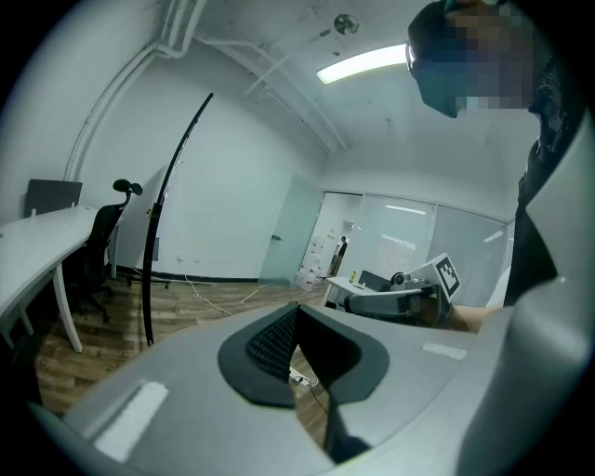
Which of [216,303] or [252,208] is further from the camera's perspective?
[252,208]

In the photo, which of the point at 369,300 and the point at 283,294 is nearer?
the point at 369,300

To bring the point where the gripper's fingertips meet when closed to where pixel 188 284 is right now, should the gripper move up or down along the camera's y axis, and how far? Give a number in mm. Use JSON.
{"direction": "down", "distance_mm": 699}

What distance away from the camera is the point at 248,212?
227.2cm

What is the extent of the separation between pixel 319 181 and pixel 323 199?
1.518ft

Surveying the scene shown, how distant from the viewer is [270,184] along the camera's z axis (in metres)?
2.436

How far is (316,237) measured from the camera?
3.288 meters

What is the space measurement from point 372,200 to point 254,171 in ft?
7.426

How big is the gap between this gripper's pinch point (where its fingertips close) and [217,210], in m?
2.183

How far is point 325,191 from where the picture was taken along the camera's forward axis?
3.217 metres

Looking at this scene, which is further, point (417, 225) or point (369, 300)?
point (417, 225)

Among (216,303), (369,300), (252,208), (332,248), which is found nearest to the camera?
(369,300)

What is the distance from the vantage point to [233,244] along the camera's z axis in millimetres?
2199

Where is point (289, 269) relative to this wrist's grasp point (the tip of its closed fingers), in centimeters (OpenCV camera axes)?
(-20.5, 72.0, 312.4)

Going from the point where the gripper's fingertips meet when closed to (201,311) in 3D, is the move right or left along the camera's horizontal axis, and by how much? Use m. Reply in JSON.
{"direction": "left", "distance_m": 1.225}

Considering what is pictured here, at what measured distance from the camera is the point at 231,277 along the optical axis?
2.289 metres

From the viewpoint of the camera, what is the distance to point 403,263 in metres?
2.013

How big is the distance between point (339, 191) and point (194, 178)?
107.97 inches

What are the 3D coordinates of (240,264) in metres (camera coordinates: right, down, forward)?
(-1.026, 0.503, 2.364)

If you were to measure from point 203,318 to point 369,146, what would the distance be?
170.63 inches

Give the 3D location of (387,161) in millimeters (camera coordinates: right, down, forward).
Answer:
(1876, -1583, 2454)

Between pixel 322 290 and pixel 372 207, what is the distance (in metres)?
2.383

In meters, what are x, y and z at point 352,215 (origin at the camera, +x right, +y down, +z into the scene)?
(1.173, -0.453, 2.869)

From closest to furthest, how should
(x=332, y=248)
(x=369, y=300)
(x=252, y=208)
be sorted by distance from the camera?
1. (x=369, y=300)
2. (x=252, y=208)
3. (x=332, y=248)

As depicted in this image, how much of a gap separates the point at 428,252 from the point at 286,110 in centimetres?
363.2

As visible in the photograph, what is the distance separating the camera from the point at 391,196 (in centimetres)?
230.6

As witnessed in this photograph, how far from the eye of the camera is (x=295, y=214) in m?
3.014
